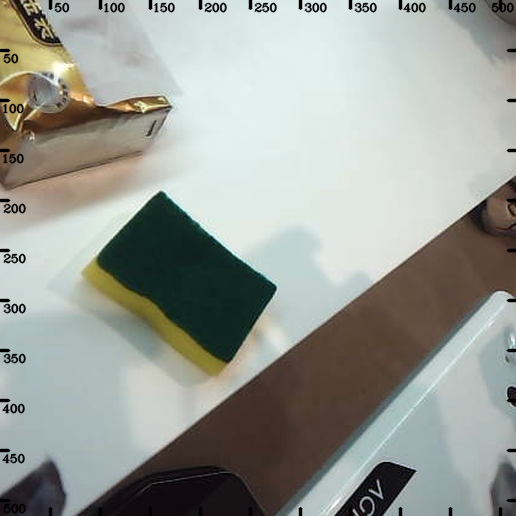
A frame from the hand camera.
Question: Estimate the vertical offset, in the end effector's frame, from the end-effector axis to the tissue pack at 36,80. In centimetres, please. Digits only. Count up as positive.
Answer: 1.7

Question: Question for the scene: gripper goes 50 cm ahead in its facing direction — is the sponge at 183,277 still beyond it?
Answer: No.

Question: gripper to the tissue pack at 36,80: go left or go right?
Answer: left

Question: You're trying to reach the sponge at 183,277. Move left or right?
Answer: left

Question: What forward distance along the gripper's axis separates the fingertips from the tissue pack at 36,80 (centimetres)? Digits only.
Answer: 24.7

